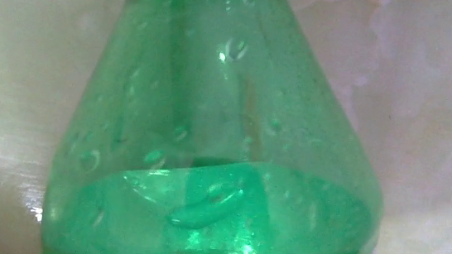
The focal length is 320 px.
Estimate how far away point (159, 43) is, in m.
0.076
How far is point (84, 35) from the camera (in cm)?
7.4
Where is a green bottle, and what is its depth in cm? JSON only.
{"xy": [212, 203], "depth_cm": 6.1}
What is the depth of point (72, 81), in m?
0.078
